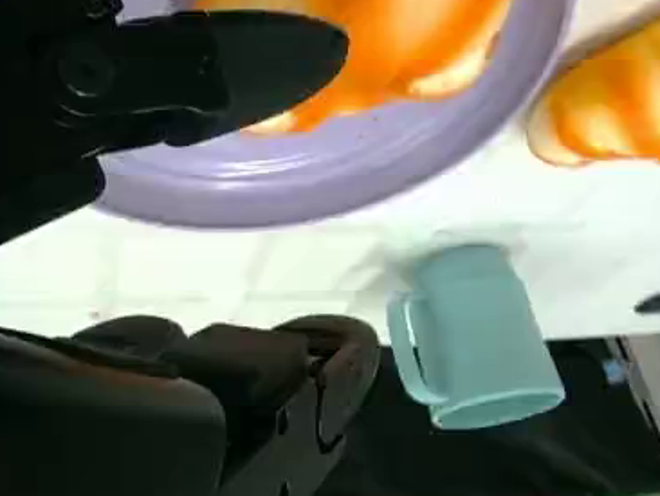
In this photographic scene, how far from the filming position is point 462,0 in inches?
8.39

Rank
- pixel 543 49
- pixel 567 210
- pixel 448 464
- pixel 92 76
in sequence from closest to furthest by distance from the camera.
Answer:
pixel 92 76 < pixel 543 49 < pixel 567 210 < pixel 448 464

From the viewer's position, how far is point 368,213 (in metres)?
0.39

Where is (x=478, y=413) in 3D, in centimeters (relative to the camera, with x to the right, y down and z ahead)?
(9.3, 10.5, 46.2)

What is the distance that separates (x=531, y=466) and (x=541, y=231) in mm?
575

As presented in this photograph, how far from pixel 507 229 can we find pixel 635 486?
0.69 metres

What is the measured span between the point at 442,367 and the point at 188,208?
0.624 ft

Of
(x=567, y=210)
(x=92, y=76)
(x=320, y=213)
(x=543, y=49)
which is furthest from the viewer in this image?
(x=567, y=210)

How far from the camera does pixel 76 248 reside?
36.2 cm

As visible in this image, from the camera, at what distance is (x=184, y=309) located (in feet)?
1.50

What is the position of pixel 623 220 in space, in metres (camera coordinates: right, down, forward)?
(0.182, -0.017, 0.468)

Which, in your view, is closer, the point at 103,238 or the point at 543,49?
the point at 543,49

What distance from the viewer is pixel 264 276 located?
0.44 m

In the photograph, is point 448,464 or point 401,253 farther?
point 448,464

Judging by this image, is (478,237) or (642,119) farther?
(478,237)

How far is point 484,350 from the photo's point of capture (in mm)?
428

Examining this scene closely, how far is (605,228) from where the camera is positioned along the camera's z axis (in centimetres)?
47.4

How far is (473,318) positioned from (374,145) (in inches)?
6.51

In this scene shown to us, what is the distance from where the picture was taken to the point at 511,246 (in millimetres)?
471

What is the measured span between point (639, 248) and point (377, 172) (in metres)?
0.28

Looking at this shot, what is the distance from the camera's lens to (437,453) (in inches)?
35.43

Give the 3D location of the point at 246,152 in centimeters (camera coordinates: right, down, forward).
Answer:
(-3.6, -4.1, 30.3)

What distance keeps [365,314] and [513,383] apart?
13.7 cm
